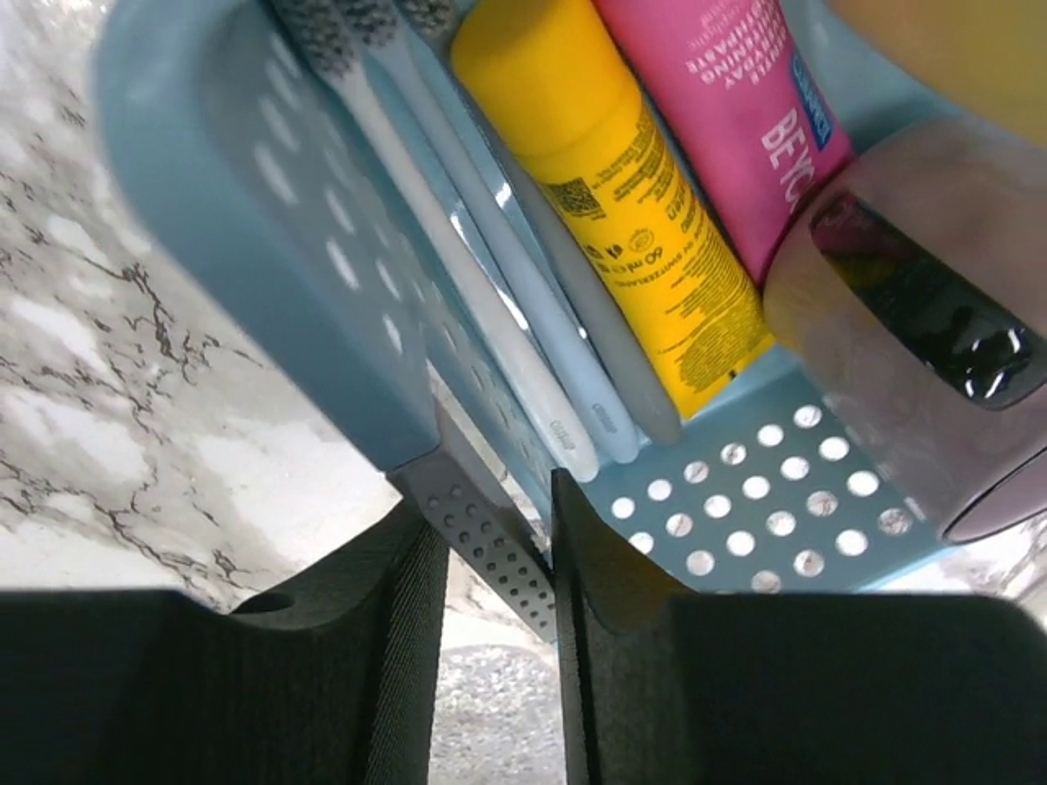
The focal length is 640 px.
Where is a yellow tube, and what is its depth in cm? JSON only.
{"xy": [540, 64], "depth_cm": 11.9}
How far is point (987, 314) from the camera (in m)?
0.124
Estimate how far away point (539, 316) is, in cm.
18.3
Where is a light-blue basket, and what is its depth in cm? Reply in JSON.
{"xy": [769, 502], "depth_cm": 21.2}
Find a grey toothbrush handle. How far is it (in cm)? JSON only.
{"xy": [627, 363], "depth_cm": 19.7}
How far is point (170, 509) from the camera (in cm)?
20.2
